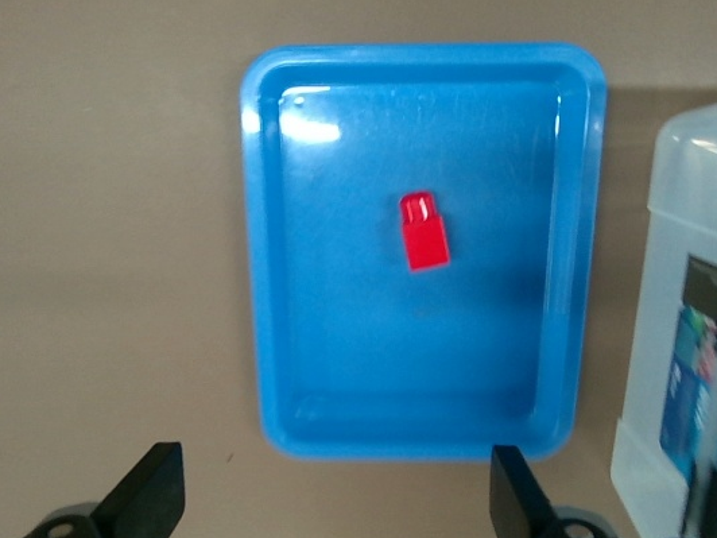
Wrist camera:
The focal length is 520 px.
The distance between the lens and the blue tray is 17.9 inches.
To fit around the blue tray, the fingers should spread 10.5 inches.
